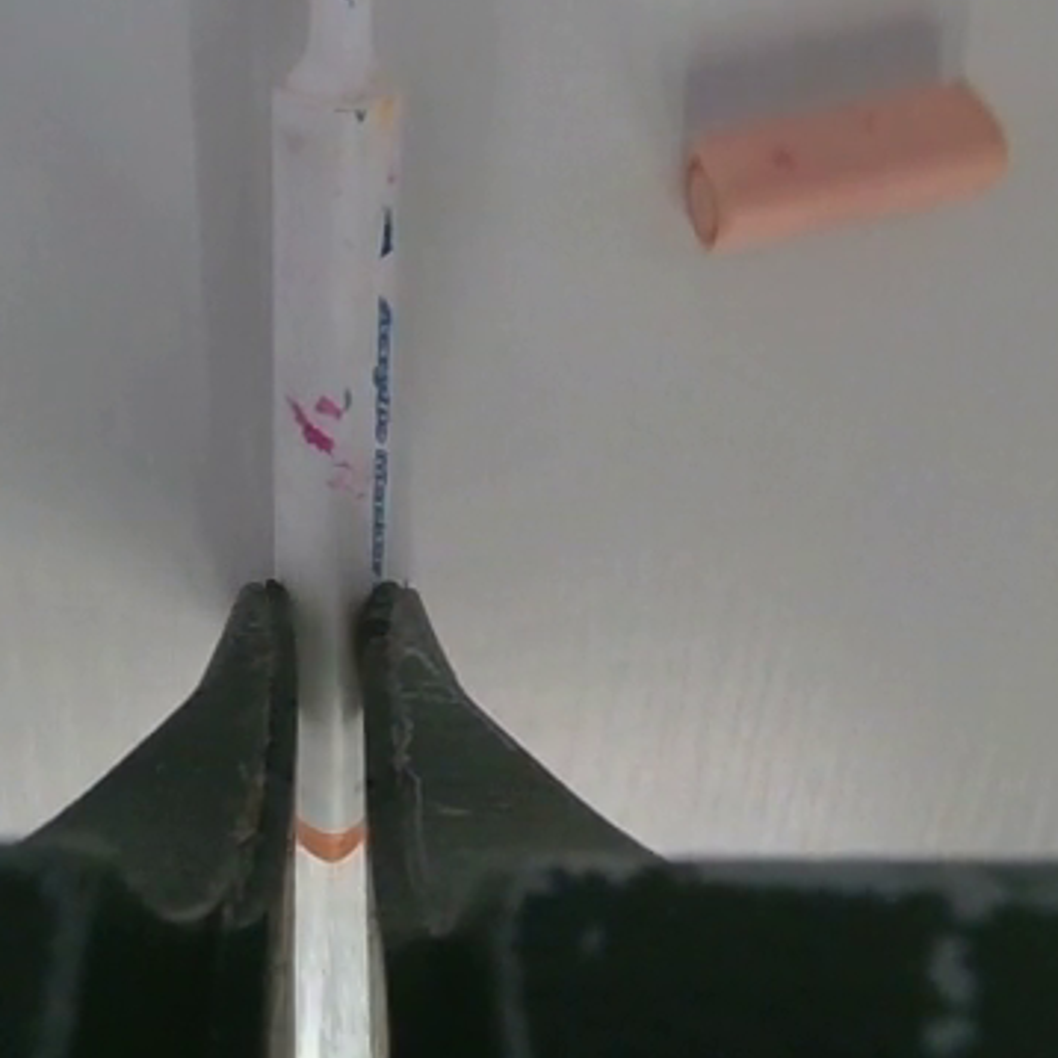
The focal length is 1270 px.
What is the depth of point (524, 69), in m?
0.13
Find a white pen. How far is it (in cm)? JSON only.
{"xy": [332, 96], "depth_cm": 12.1}
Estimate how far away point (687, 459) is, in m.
0.15
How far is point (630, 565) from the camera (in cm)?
15.5
